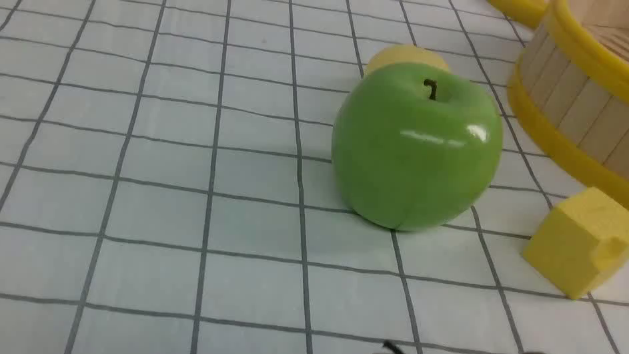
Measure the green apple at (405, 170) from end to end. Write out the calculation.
Real span ≈ 8.0 cm
Endpoints: (385, 227), (443, 70)
Span in the image = √((443 - 385)² + (227 - 70)²) = 167 px
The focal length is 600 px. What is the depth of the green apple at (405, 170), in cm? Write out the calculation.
Depth = focal length · real span / span in the image = 600 · 8.0 / 167 = 28.7 cm
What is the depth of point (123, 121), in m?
0.341
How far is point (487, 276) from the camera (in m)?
0.301
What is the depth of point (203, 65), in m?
0.397
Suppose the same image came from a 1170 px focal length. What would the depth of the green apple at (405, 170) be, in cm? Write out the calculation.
Depth = focal length · real span / span in the image = 1170 · 8.0 / 167 = 56.0 cm
